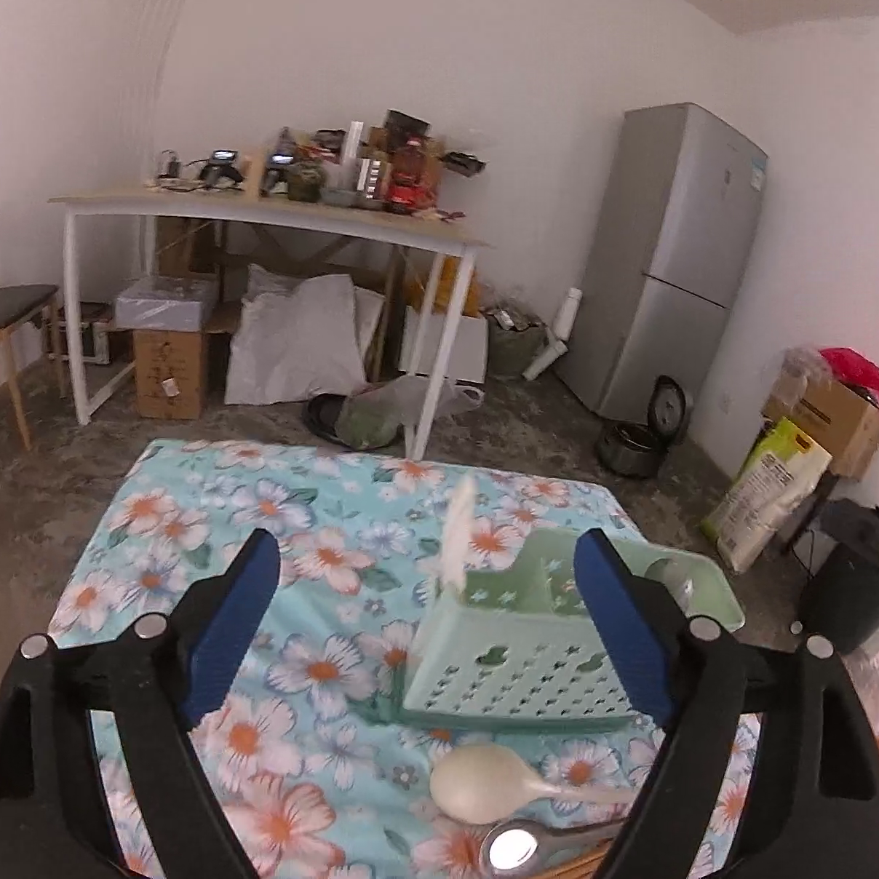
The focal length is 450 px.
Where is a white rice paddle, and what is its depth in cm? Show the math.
Position in the image: (458, 537)
Edge pixels: (448, 590), (465, 476)
Size in pixels = √((465 − 448)² + (590 − 476)²) = 115 px
Physical size ≈ 5.2 cm
Distance from the camera = focal length × physical size / size in pixels = 450 × 5.2 / 115 = 20.3 cm
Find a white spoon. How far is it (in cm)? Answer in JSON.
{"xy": [480, 781], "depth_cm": 19.5}
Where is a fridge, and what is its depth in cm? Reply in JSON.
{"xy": [675, 260], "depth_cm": 165.0}
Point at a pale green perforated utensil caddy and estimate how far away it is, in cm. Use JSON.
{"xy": [515, 653], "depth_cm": 19.4}
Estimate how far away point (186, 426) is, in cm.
126.5
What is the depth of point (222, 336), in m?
1.382
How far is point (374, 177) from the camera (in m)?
1.238
